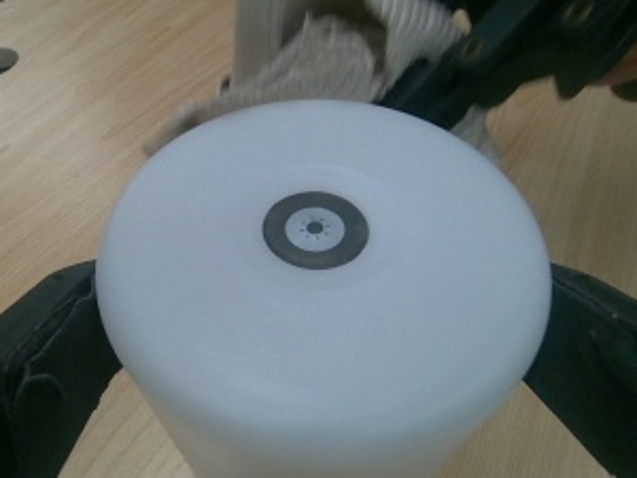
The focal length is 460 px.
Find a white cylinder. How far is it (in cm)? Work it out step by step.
Position in the image: (321, 277)
Endpoints: (100, 305), (548, 305)
Size in the image = 548 - 100 = 448 px
Real size ~ 6.4 cm
Depth = focal length * real size / size in the image = 460 * 6.4 / 448 = 6.6 cm
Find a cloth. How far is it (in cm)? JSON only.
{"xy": [347, 56], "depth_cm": 11.6}
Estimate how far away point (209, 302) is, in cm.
6.3
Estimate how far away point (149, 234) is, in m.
0.07
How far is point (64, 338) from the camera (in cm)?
7.1
